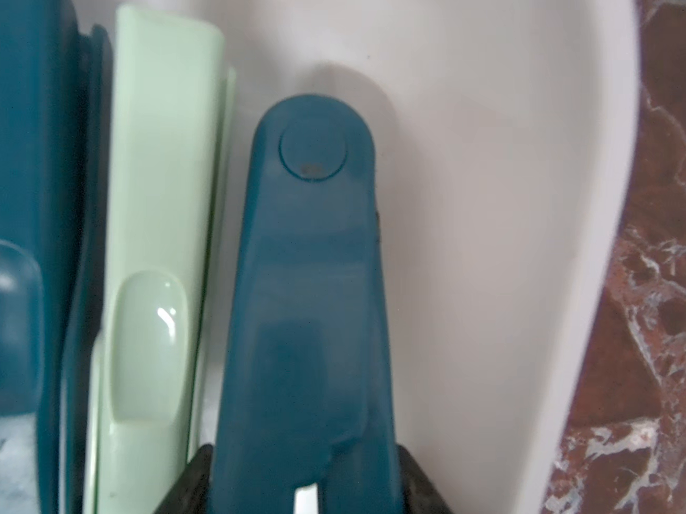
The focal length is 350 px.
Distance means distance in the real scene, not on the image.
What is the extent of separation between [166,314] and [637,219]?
205 millimetres

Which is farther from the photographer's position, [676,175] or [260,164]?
[676,175]

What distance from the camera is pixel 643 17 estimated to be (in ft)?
0.53

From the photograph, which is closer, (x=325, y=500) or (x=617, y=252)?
(x=325, y=500)

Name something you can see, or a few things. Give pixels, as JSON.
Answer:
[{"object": "box wall", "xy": [489, 160]}, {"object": "dark teal pruning pliers", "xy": [308, 297]}]

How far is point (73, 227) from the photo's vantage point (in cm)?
7.1

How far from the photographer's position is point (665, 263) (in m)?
0.19

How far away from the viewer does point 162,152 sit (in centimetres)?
6.9

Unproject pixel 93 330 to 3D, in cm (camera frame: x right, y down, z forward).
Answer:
(-5.9, 1.6, 7.6)

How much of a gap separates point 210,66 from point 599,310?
0.637 ft

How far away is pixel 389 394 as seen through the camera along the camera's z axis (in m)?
0.07

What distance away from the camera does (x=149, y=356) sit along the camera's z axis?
0.251ft

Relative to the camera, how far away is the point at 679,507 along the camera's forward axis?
23.9cm

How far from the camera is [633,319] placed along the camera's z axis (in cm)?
19.3

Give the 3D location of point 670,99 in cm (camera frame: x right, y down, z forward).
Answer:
(14.1, -6.4, 17.4)

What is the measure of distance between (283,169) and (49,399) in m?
0.07

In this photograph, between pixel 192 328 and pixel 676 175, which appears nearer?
pixel 192 328

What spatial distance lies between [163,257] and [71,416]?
0.04 m
